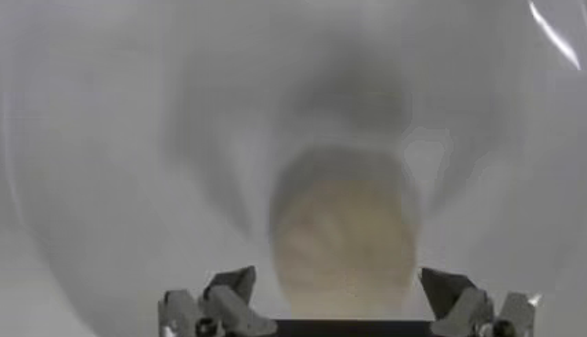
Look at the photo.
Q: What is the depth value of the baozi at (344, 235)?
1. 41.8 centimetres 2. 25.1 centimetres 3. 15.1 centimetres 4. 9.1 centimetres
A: 2
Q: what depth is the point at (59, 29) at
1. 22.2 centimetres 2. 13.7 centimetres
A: 1
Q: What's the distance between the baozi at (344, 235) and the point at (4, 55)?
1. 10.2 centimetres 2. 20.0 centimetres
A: 2
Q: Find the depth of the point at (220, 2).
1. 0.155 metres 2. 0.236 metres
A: 2
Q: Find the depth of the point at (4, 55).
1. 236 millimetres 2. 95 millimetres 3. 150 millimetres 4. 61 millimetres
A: 1
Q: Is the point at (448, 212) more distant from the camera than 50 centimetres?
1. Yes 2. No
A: 2
